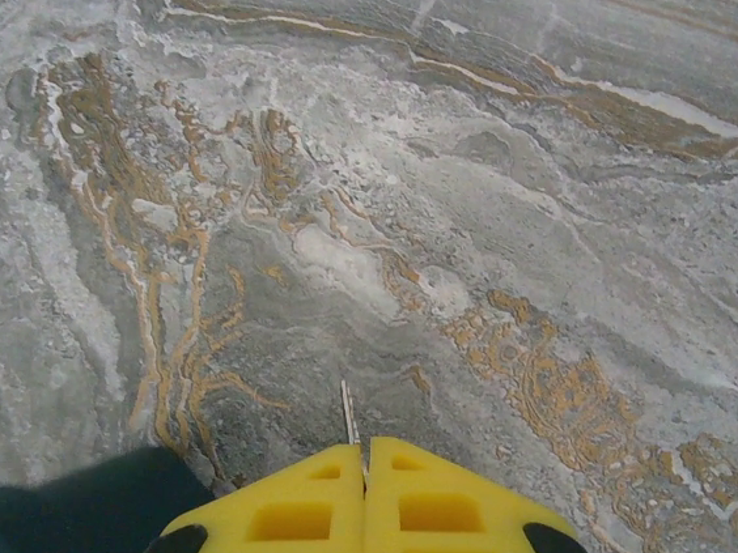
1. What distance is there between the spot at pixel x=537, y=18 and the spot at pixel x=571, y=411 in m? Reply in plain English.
0.13m
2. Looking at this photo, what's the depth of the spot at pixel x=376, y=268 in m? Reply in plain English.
About 0.16m.
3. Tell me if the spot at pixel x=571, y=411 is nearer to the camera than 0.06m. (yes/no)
No.
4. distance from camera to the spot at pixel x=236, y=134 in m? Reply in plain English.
About 0.16m.
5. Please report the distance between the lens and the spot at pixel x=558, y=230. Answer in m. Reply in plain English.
Somewhere near 0.16m.
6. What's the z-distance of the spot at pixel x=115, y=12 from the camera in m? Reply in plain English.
The camera is 0.17m from the spot at pixel x=115, y=12.
